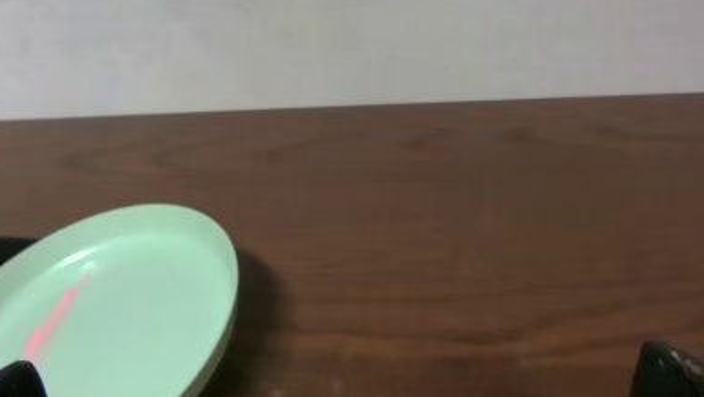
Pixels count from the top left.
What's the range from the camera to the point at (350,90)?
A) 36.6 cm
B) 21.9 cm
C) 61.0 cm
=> C) 61.0 cm
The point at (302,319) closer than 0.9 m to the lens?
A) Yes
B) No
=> A) Yes
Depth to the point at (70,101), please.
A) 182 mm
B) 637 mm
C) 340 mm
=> B) 637 mm
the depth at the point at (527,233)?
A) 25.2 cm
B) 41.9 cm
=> B) 41.9 cm
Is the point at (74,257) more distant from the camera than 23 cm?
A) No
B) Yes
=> B) Yes
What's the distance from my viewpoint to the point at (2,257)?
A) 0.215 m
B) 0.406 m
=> B) 0.406 m
